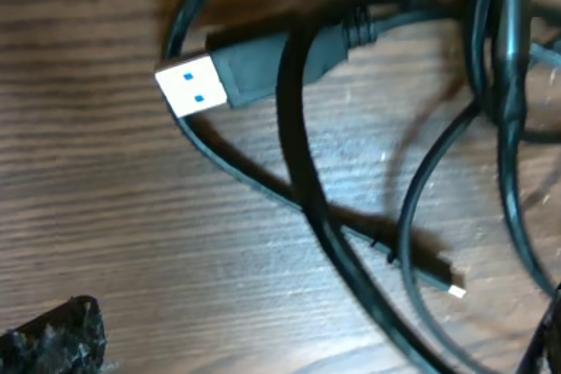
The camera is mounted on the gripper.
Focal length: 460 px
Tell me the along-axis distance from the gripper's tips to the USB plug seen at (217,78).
2.5 cm
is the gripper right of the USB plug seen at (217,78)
Yes
